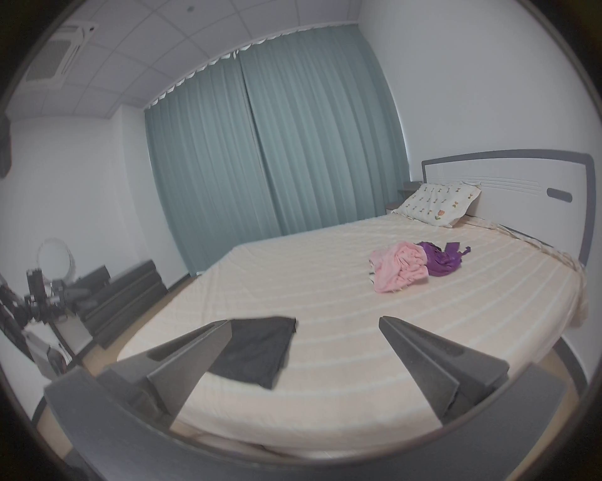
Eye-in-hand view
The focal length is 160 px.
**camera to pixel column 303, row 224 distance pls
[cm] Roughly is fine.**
Roughly 186 centimetres.

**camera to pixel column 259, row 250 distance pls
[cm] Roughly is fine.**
Roughly 137 centimetres.

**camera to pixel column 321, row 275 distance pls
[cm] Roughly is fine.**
Roughly 73 centimetres.

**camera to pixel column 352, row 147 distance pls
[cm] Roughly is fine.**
Roughly 154 centimetres.

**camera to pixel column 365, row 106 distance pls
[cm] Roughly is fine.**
Roughly 138 centimetres.

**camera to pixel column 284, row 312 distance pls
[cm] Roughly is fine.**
Roughly 55 centimetres.

